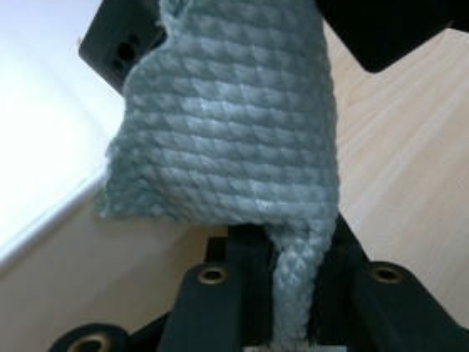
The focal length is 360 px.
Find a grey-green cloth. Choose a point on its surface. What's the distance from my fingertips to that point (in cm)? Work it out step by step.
Where the fingertips would meet: at (280, 212), depth ≈ 11.2 cm
Grey-green cloth: at (226, 116), depth ≈ 7.3 cm
Ahead = object depth − fingertip depth = 7.3 − 11.2 = -3.9 cm
Right of the fingertips ≈ -1.5 cm
Down from the fingertips ≈ -2.1 cm
Distance = √(ahead² + right² + down²) = √((-3.9)² + (-1.5)² + (-2.1)²) = 4.7 cm
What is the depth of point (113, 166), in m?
0.08
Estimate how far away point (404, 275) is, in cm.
7.1
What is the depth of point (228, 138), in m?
0.07
